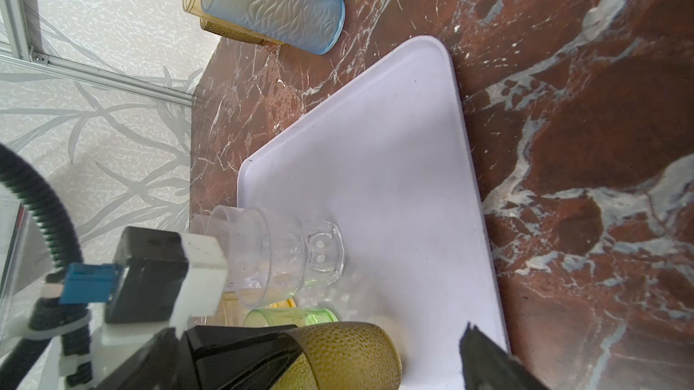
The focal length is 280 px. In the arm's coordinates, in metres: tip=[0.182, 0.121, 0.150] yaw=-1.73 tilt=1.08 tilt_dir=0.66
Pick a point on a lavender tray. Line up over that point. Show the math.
Lavender tray: at (382, 170)
Going straight down, the gripper lands at: (494, 291)
Gap right in the image ≈ -0.085 m
Gap up in the image ≈ 0.088 m
Image right, in the arm's axes = (cos(yaw), sin(yaw)) = (cos(-1.73), sin(-1.73)) = (-0.159, -0.987)
Image up, in the arm's axes = (-sin(yaw), cos(yaw)) = (0.987, -0.159)
Move = gap right * image right + gap up * image up = -0.085 * (-0.159, -0.987) + 0.088 * (0.987, -0.159) = (0.100, 0.070) m
Target = tip + move = (0.182, 0.121) + (0.100, 0.070) = (0.282, 0.191) m
Distance to move = sqrt(0.100^2 + 0.070^2) = 0.122 m
Lined up to begin with (within 0.02 m)? 0.122 >= 0.02, so no
